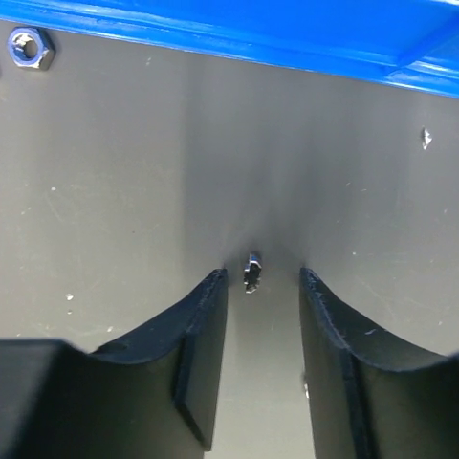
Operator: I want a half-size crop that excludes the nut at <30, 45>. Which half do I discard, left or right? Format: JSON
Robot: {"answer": "left"}
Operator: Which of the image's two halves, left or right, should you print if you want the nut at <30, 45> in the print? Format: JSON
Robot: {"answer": "left"}
